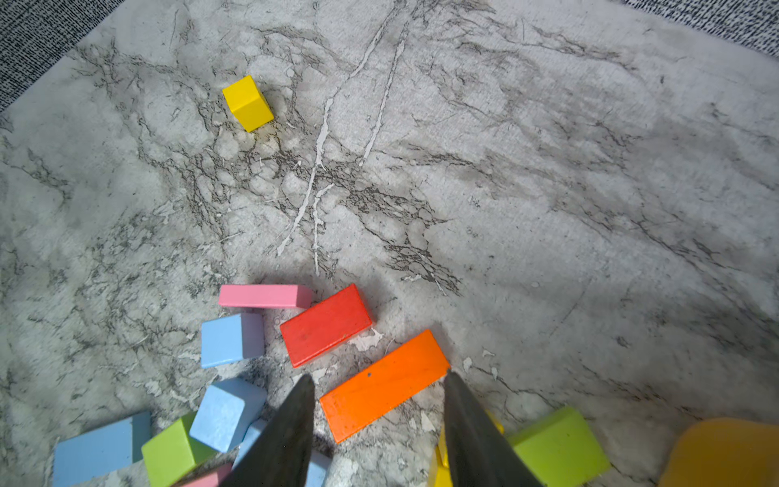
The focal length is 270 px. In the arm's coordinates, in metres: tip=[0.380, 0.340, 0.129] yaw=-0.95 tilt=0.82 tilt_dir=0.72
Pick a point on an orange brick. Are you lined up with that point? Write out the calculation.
Orange brick: pixel (384, 386)
Going straight down, the gripper lands at: (395, 368)
Gap right in the picture ≈ -0.008 m
Gap up in the picture ≈ -0.010 m
Picture right, in the arm's axes = (cos(yaw), sin(yaw)) = (cos(-0.95), sin(-0.95)) = (0.582, -0.813)
Picture up, in the arm's axes = (-sin(yaw), cos(yaw)) = (0.813, 0.582)
Move = gap right × picture right + gap up × picture up = -0.008 × (0.582, -0.813) + (-0.010) × (0.813, 0.582) = (-0.013, 0.001) m
Target = tip + move = (0.380, 0.340) + (-0.013, 0.001) = (0.367, 0.341) m
Length of the move = √((-0.013)² + 0.001²) = 0.013 m
Lined up (within 0.02 m)? 0.013 < 0.02, so yes
